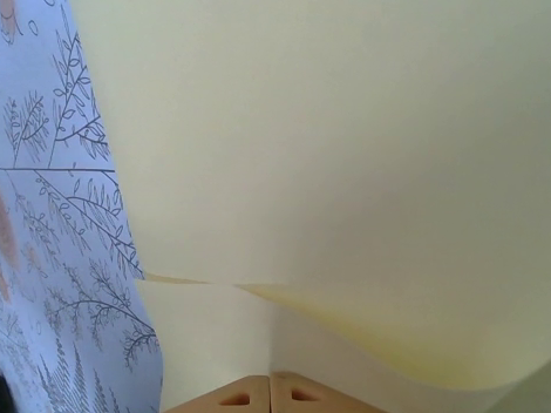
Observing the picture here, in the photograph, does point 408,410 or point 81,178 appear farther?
point 81,178

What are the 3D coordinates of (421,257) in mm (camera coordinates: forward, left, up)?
(61, -19, -7)

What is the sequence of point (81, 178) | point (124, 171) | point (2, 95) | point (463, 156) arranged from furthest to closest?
point (2, 95), point (81, 178), point (124, 171), point (463, 156)

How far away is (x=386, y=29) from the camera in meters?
0.057

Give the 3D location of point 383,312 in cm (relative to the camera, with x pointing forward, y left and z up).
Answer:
(6.7, -1.6, -1.6)

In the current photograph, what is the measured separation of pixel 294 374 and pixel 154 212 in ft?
0.161

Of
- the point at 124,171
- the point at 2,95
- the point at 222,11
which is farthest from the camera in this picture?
the point at 2,95

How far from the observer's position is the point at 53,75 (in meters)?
0.132

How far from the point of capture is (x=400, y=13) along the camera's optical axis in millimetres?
55

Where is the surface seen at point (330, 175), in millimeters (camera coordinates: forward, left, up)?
(69, -8, 5)

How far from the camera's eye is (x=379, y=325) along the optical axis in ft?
0.225

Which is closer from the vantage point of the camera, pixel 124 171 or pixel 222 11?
pixel 222 11

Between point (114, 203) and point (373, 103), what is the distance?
0.086 m

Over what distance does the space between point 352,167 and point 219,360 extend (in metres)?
0.060

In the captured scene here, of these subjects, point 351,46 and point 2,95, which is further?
point 2,95

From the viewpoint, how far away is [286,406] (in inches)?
2.94

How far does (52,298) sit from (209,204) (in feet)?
0.449

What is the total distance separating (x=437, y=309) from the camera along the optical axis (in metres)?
0.061

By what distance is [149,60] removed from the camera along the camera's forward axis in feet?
0.310

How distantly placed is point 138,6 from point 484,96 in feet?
0.233

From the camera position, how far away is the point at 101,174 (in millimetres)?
126

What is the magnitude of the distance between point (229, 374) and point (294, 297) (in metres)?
0.034

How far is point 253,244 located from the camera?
0.085 meters
